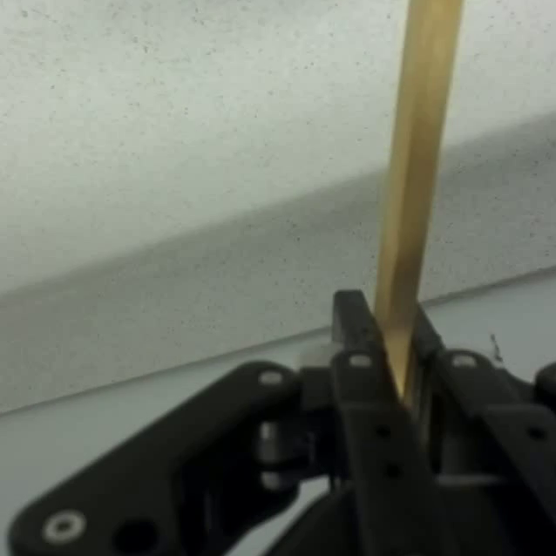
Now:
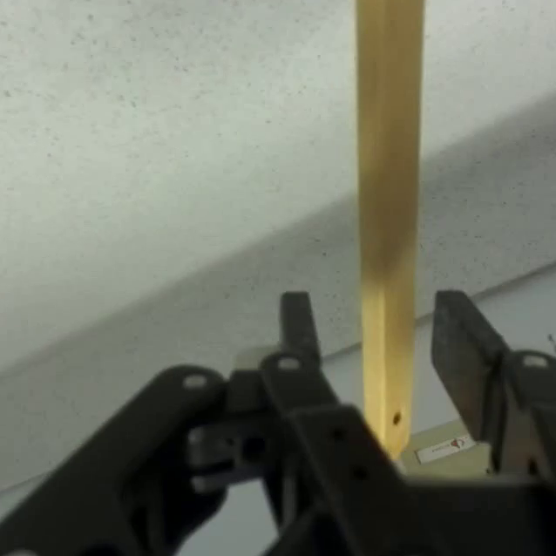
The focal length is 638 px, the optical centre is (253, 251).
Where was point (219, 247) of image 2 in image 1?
[198, 216]
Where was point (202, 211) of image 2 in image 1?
[190, 174]
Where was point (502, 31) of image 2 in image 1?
[505, 43]
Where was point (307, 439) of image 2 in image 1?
on the gripper
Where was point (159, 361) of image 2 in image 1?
[121, 322]
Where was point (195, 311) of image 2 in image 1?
[164, 277]
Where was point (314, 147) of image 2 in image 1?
[309, 128]
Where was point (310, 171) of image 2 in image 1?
[301, 152]
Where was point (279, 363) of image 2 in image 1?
on the gripper
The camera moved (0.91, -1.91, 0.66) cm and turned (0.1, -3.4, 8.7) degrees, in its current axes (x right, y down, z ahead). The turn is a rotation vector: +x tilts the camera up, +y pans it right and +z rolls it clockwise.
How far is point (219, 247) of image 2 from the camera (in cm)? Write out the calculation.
In image 1: (198, 216)
Lens distortion: small
Corrected for the turn = (198, 216) rotated by (-0.1, 3.4, -8.7) degrees = (231, 223)
Parallax in y = 223 − 247 = -24 px
Pixels from centre = 223 − 251 = -28 px
Depth = (focal length × move down − pixels from centre × move ahead) / parallax = (638 × (-1.91) − (-28) × 0.66) / (-24) = (-1218.58 − (-18.48)) / (-24) = -1200.1 / (-24) = 50.0 cm
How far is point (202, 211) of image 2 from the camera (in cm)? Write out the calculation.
In image 1: (190, 174)
Lens distortion: small
Corrected for the turn = (190, 174) rotated by (-0.1, 3.4, -8.7) degrees = (217, 183)
Parallax in y = 183 − 211 = -28 px
Pixels from centre = 183 − 251 = -68 px
Depth = (focal length × move down − pixels from centre × move ahead) / parallax = (638 × (-1.91) − (-68) × 0.66) / (-28) = (-1218.58 − (-44.88)) / (-28) = -1173.7 / (-28) = 41.9 cm
